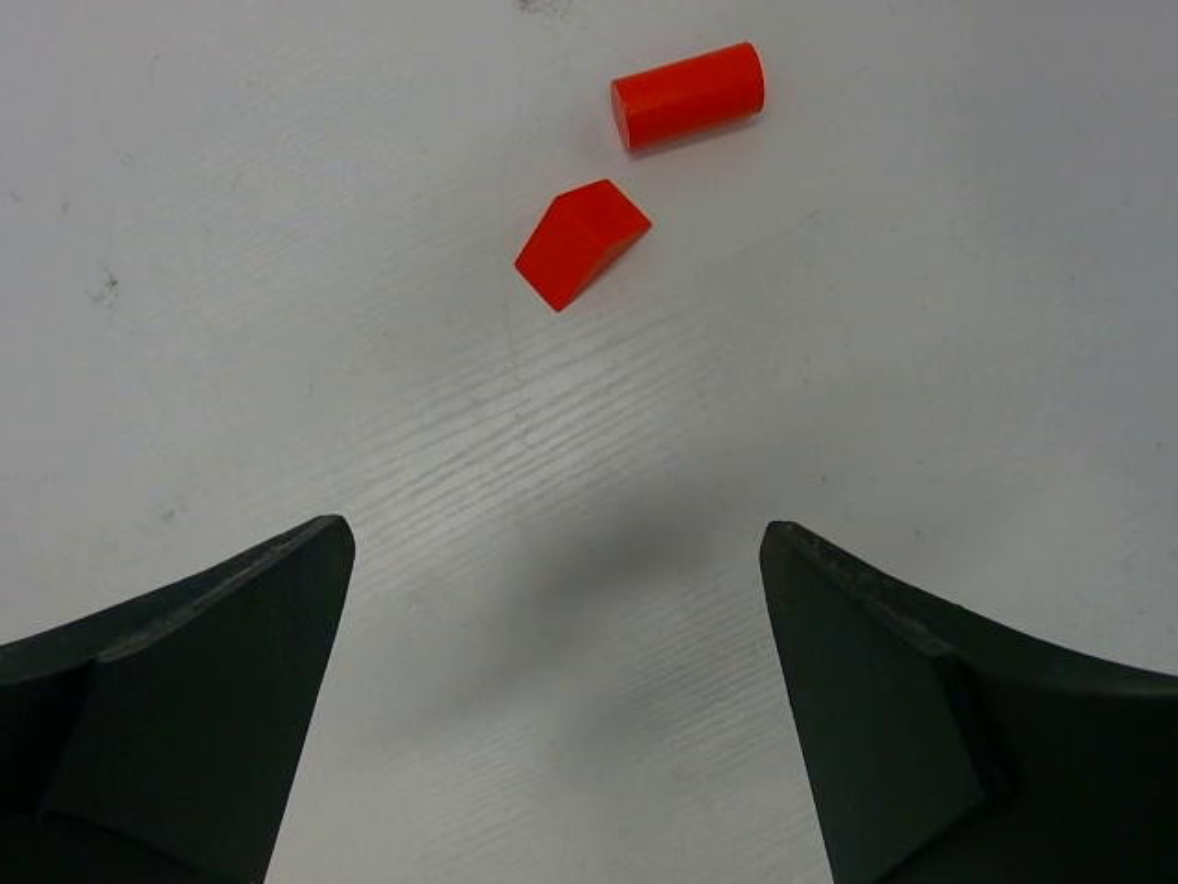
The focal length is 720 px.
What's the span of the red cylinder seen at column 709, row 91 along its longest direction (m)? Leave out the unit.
0.052
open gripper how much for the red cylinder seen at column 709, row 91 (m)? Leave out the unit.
0.023
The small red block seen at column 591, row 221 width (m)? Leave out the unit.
0.027
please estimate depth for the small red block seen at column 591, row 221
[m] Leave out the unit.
0.243
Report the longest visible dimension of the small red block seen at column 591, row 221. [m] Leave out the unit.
0.045
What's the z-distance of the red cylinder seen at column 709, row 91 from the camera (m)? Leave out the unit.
0.245
